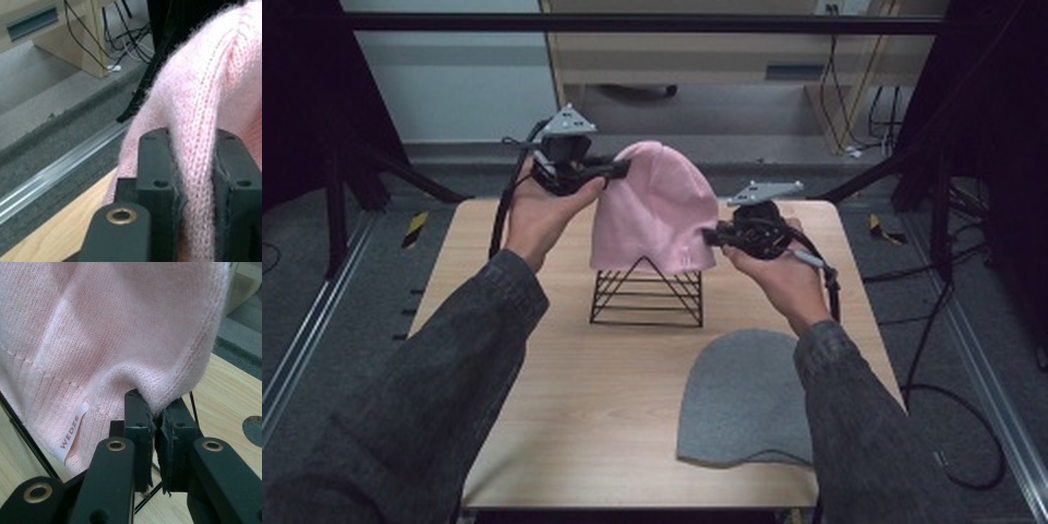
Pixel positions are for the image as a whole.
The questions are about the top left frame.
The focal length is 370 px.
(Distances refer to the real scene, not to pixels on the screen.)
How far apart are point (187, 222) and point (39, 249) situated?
1.165 ft

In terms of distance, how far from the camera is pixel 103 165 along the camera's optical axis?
1311 mm

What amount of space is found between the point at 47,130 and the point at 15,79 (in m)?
0.442

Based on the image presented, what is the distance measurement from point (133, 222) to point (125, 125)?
1387 mm

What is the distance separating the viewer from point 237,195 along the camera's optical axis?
0.077 m

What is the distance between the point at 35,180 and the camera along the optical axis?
4.171 ft

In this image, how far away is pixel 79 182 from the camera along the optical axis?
126.2 centimetres

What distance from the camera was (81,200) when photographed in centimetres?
45.0

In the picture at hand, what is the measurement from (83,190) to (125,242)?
1.195m

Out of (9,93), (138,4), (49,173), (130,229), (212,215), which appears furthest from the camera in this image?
(138,4)

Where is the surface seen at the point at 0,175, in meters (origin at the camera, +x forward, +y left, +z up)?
(1.308, 0.457, -0.158)

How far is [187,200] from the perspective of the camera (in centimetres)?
8.9

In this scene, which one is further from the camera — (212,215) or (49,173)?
(49,173)

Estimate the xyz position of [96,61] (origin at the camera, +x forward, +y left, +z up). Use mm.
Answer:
(1693, 155, 319)

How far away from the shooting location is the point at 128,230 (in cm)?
6.6

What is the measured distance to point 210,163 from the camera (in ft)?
0.300

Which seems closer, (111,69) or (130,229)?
(130,229)

